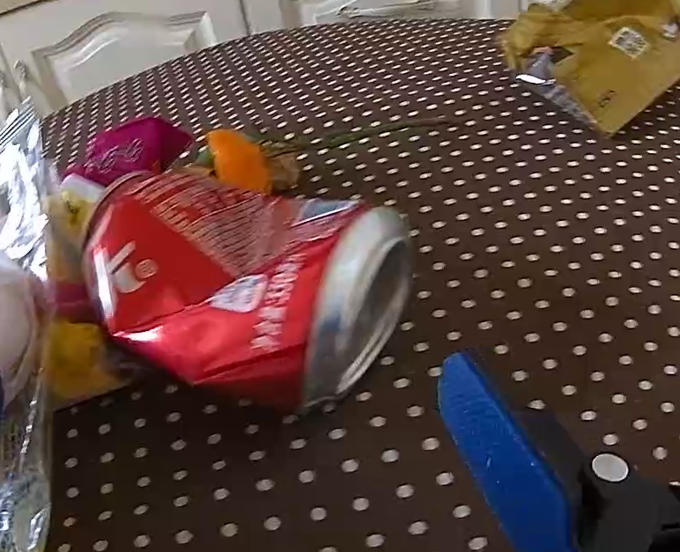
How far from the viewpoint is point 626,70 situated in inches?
10.38

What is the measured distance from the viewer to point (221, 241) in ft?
0.544

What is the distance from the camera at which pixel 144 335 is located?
0.144 meters

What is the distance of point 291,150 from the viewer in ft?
0.935

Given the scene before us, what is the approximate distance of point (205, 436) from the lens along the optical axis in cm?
16.0

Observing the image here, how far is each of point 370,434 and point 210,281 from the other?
0.065 m

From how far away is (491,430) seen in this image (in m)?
0.098

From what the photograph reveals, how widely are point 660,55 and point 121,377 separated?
0.321 meters

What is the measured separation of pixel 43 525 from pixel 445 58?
1.161ft

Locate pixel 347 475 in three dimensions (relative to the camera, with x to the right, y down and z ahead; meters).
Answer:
(0.004, 0.056, 0.147)

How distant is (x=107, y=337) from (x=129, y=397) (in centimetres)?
2.8

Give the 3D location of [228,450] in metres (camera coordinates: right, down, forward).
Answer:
(-0.031, 0.053, 0.155)

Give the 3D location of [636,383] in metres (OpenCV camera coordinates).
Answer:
(0.097, 0.037, 0.155)

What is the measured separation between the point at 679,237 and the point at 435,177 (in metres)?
0.118

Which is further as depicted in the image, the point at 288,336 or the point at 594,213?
the point at 594,213

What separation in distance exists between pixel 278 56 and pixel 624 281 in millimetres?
314

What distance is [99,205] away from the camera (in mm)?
168

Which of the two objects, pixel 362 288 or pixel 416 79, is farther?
pixel 416 79

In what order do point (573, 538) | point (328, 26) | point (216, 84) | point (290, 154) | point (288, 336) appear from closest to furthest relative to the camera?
point (573, 538) < point (288, 336) < point (290, 154) < point (216, 84) < point (328, 26)

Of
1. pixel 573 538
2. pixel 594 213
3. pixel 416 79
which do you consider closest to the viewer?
pixel 573 538

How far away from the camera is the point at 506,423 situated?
3.67 inches

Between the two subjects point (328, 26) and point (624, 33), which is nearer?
point (624, 33)

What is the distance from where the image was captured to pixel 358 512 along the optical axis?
0.138m
